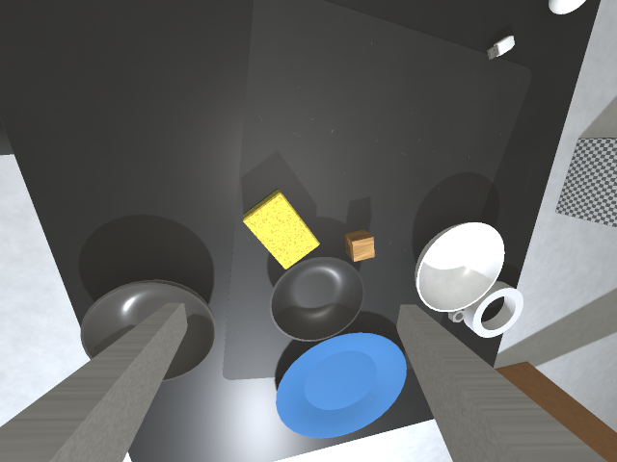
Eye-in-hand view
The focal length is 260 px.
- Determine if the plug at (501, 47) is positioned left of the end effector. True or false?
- false
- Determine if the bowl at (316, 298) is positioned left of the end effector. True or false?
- false
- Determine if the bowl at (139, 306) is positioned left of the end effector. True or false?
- true
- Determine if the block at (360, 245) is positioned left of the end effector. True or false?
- false
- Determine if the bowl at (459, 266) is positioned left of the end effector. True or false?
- false
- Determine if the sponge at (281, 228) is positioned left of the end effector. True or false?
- true
